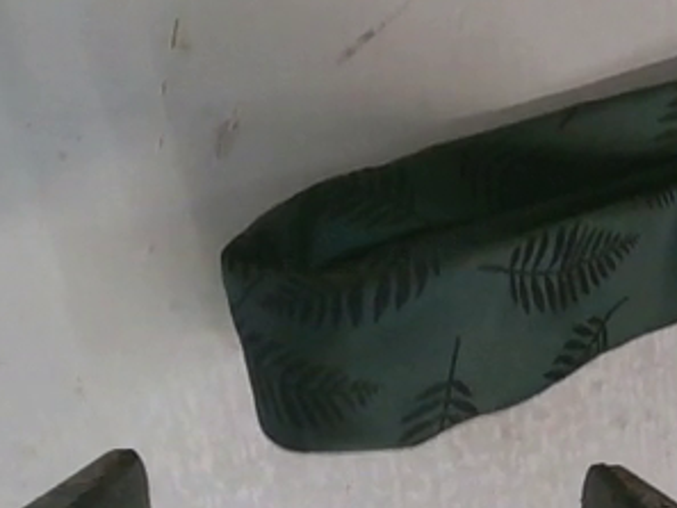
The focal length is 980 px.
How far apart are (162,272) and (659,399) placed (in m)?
0.13

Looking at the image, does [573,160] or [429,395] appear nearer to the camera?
[429,395]

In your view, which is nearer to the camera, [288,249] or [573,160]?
[288,249]

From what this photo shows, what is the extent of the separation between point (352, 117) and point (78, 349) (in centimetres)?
7.2

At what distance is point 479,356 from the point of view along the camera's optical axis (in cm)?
17.5

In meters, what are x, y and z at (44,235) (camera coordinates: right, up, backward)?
(-0.056, 0.003, -0.190)

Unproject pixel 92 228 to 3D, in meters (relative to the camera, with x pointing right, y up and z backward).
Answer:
(-0.047, 0.004, -0.192)

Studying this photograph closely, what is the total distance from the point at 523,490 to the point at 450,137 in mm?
91

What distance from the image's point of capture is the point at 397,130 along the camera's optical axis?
0.20 m

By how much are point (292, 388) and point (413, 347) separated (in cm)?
2.2

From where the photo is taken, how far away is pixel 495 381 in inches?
7.08

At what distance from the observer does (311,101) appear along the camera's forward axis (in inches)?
7.69

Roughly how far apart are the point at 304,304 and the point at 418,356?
0.85 inches

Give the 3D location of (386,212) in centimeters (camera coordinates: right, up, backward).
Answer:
(1.0, 0.8, -19.6)

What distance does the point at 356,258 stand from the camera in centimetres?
18.4

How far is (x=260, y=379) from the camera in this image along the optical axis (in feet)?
0.57

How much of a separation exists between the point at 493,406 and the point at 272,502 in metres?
0.06

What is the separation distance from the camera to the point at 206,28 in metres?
0.19

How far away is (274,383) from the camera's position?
171 mm

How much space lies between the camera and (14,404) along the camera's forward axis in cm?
19.8
